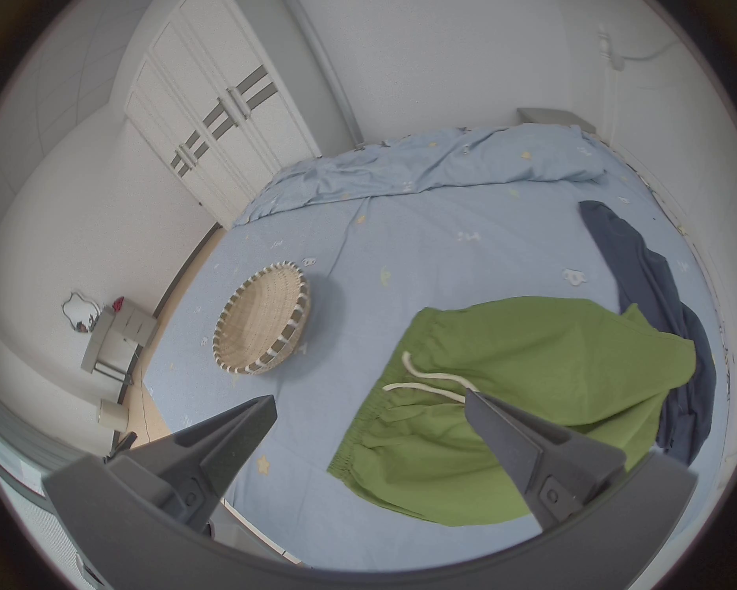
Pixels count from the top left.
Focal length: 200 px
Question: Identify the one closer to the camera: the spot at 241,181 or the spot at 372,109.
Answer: the spot at 372,109

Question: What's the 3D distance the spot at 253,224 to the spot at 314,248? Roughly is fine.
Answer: 0.58 m

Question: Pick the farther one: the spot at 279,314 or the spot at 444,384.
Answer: the spot at 279,314

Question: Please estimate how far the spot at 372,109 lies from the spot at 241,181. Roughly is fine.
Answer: 1.13 m

